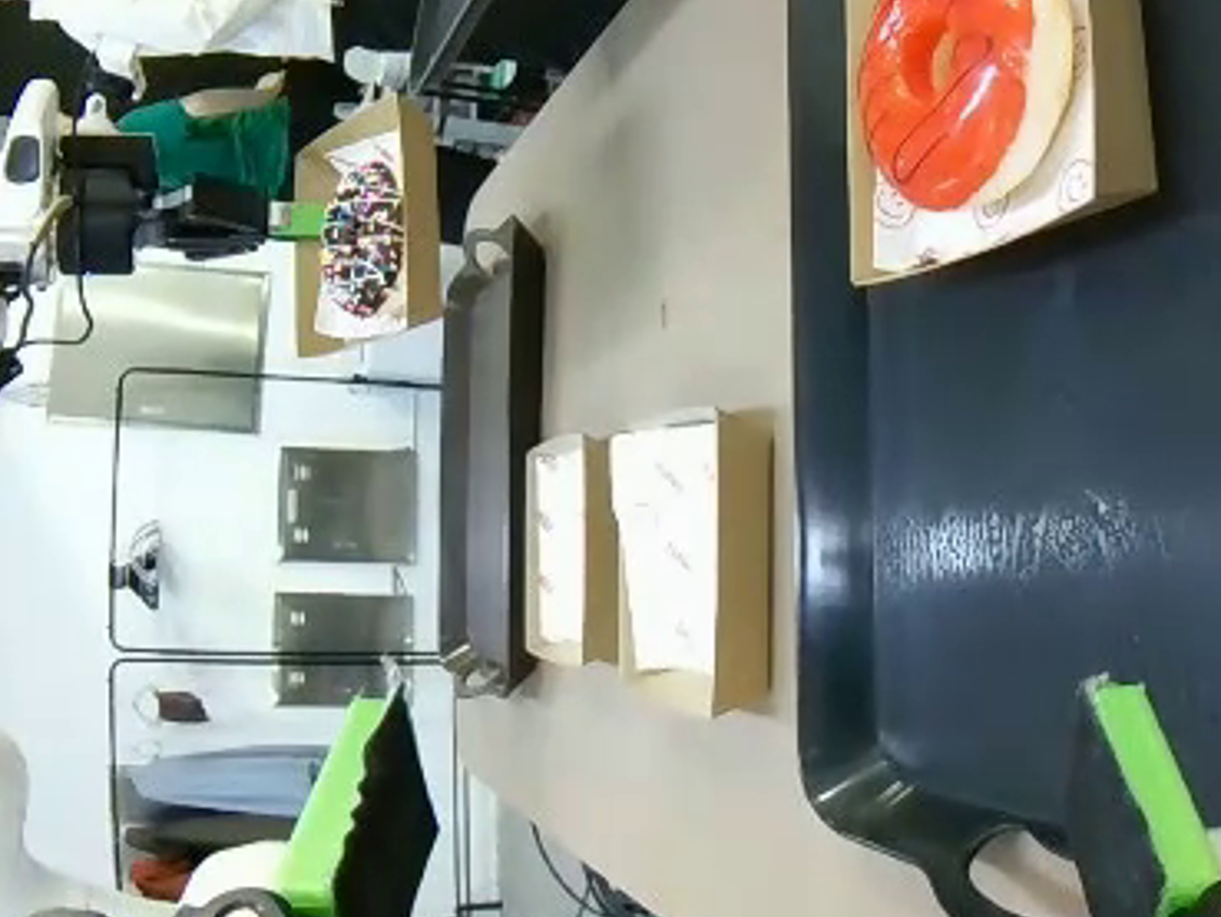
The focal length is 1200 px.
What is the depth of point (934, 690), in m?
0.41
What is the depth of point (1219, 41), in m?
0.30
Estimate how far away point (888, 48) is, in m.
0.39
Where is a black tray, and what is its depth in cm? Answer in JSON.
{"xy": [1136, 441], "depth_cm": 33.1}
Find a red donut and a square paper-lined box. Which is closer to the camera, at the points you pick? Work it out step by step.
Red donut: at (967, 57), depth ≈ 36.0 cm
Square paper-lined box: at (689, 471), depth ≈ 59.4 cm
Compare the depths: 36.0 < 59.4
Closer: red donut
